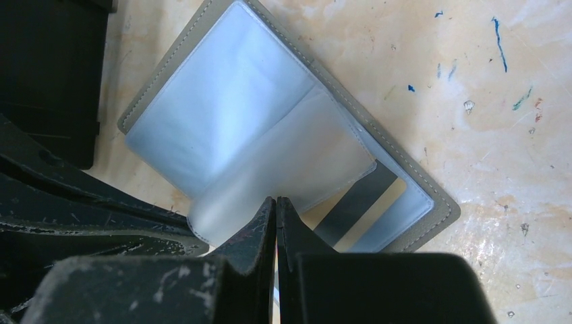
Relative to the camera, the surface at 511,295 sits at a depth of 12 centimeters.
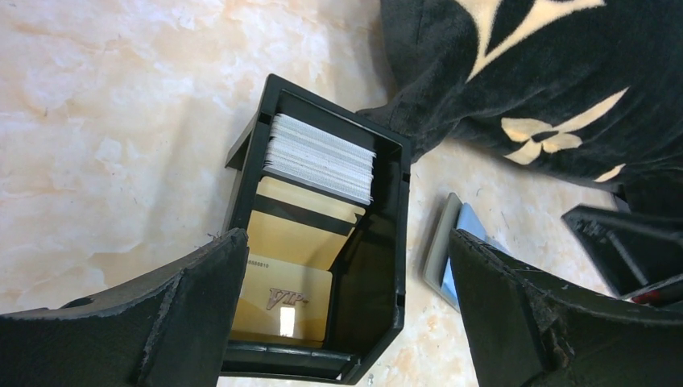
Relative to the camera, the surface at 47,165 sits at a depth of 21 centimeters.
